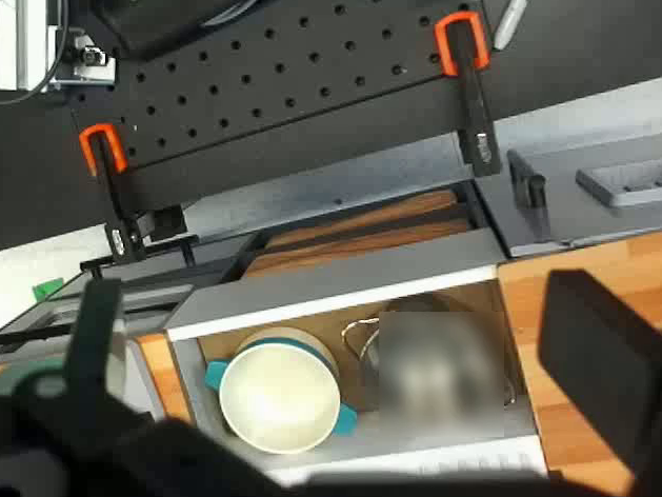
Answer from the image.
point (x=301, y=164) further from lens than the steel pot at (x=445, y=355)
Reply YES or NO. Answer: NO
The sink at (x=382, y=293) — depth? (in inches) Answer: ~30.3 in
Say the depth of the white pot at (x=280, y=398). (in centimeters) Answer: ~84.7 cm
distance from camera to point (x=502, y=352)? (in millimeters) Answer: ~803 mm
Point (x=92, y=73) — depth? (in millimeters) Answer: ~562 mm
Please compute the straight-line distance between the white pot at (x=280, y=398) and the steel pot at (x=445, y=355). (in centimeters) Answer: ~18.1 cm
